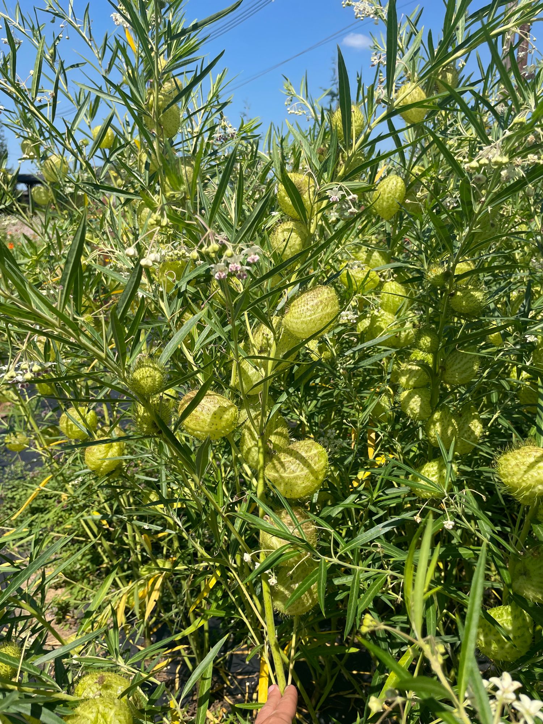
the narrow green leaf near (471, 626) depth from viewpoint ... 0.310 metres
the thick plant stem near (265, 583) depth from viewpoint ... 0.577 metres
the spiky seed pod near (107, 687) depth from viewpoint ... 0.489 metres
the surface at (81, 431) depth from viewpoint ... 0.805 metres
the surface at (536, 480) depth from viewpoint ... 0.498 metres
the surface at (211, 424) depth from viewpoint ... 0.533 metres
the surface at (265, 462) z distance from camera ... 0.579 metres
